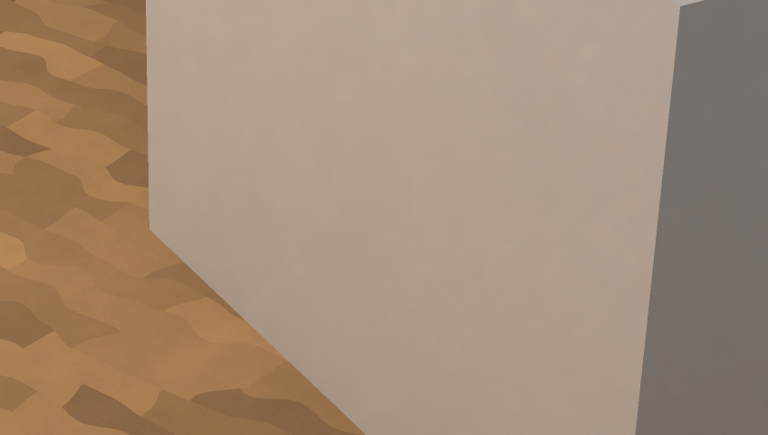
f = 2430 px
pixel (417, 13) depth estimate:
73.8 centimetres
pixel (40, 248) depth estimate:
93.6 centimetres
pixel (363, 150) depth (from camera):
78.8 centimetres
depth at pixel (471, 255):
74.6 centimetres
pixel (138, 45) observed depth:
109.3 centimetres
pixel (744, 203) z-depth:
67.4 centimetres
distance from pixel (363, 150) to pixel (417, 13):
6.6 centimetres
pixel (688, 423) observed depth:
70.4 centimetres
